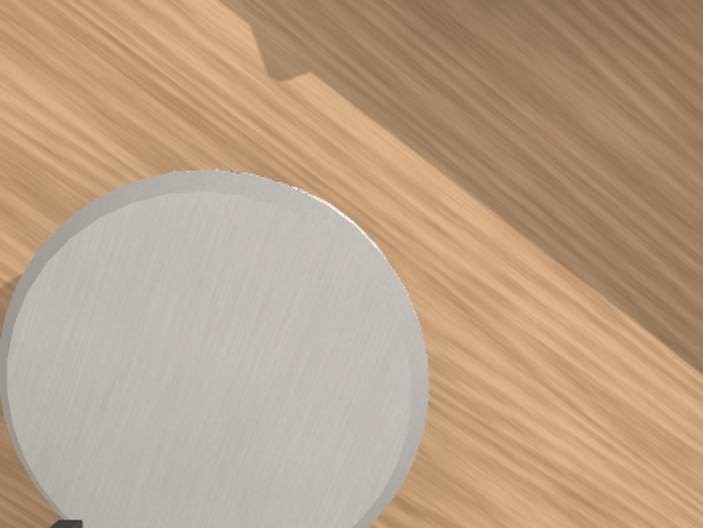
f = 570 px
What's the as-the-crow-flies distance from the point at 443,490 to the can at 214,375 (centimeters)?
7.4

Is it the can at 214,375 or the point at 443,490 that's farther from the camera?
point at 443,490

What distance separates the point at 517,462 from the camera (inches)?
5.7

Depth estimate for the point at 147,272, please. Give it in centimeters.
10.5

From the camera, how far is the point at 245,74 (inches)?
5.3

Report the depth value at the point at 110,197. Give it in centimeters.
10.6

